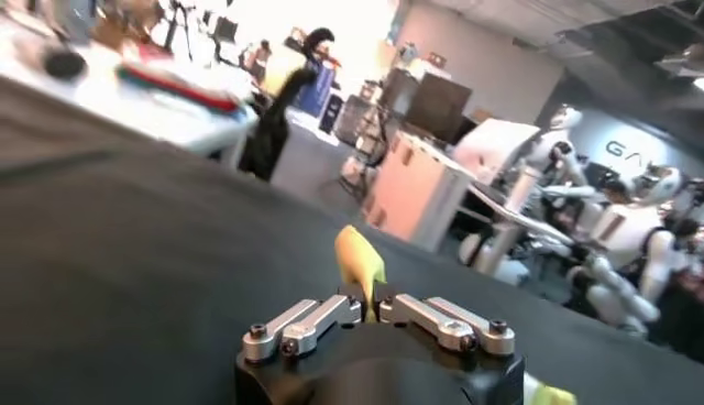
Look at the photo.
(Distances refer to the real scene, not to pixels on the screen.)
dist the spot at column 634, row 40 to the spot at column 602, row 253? 19.8 ft
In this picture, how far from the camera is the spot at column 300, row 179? 11.4 ft
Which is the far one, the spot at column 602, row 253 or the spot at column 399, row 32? The spot at column 399, row 32
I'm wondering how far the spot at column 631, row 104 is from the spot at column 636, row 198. 19.9 ft
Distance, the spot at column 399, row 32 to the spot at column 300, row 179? 16.3 ft
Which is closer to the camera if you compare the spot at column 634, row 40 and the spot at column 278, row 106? The spot at column 278, row 106
